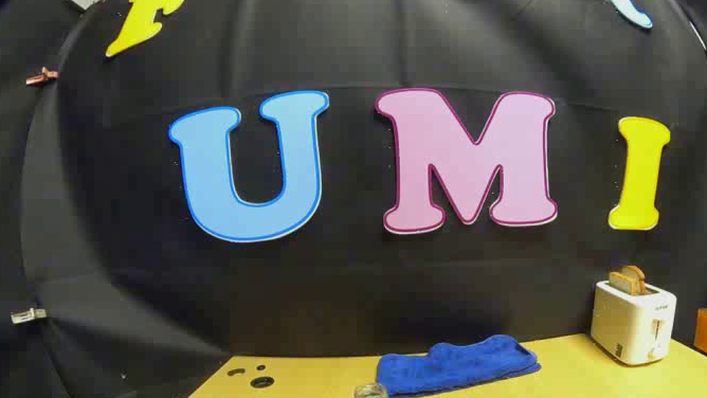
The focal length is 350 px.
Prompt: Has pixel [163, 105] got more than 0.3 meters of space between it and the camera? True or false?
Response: True.

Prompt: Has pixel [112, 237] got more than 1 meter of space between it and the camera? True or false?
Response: False.

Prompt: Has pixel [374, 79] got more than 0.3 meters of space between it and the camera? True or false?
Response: True.

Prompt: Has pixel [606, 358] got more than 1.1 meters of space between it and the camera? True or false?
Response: False.

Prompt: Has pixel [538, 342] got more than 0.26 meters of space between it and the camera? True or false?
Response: True.

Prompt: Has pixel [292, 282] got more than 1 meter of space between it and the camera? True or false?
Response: False.

